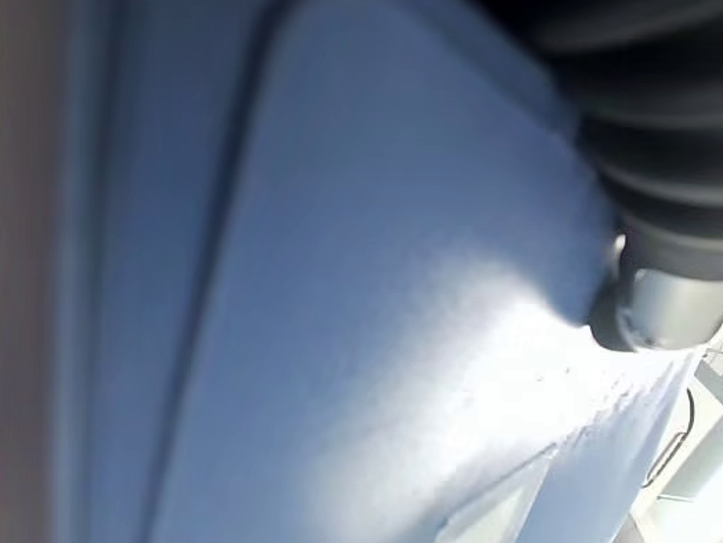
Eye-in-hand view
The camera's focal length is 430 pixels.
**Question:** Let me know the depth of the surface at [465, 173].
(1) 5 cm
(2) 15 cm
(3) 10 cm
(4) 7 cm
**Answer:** 4

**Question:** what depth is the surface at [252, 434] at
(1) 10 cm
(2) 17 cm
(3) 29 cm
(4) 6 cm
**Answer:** 1

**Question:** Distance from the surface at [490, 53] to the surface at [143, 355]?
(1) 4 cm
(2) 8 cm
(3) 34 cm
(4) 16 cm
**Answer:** 2

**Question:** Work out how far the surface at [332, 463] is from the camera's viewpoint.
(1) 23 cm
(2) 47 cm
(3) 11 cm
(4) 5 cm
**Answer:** 3

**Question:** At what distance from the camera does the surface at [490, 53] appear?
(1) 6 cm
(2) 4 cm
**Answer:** 1

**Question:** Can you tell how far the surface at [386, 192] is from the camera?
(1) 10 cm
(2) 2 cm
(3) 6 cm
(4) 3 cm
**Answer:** 1

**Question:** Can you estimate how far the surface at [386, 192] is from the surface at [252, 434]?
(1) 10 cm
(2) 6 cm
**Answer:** 2

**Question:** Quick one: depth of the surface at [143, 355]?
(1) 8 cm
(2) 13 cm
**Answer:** 1

